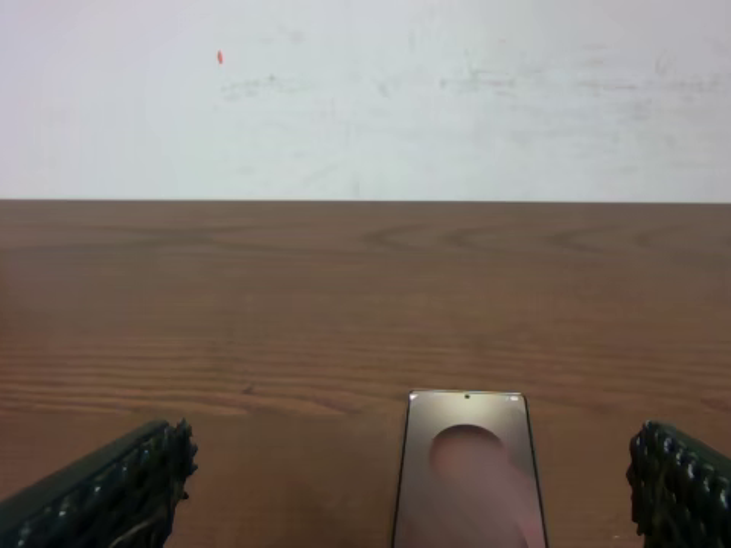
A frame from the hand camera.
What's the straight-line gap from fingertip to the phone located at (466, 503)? About 18.5 centimetres from the phone located at (466, 503).
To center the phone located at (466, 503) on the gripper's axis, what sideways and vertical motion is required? It's 2.9 centimetres right and 14.8 centimetres down.
